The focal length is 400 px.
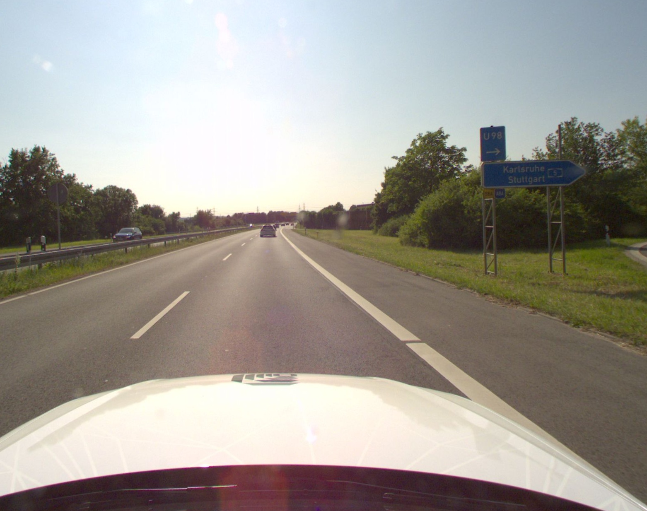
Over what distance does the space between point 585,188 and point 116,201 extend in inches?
2537

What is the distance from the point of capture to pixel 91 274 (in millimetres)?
12825

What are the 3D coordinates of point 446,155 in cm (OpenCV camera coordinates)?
(991, -831, 3499)

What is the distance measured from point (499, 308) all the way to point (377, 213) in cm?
6001

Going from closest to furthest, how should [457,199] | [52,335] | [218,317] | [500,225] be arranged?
[52,335]
[218,317]
[500,225]
[457,199]

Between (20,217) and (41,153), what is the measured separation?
8.32 m

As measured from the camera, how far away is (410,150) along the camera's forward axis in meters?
35.2

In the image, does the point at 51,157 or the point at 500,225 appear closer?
the point at 500,225

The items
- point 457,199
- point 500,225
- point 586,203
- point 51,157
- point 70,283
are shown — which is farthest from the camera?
point 51,157

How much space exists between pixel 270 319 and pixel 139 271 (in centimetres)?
875

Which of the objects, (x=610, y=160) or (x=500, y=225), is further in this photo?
(x=610, y=160)

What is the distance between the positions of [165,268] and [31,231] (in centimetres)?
4202

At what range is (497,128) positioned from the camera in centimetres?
1138

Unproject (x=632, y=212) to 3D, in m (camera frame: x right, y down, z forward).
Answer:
(24.89, -3.70, 37.57)

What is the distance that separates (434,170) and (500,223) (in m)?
15.1

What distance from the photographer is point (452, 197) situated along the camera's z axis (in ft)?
76.2

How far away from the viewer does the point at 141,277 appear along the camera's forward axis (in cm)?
1161

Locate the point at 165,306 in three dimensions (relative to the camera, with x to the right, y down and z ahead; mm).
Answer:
(-3073, 983, 7428)

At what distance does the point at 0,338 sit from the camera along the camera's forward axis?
16.8 feet

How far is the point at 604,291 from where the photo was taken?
31.9 ft

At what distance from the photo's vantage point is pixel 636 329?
5.75m

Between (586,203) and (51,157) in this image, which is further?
(51,157)

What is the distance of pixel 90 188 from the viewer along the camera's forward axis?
58.5 metres
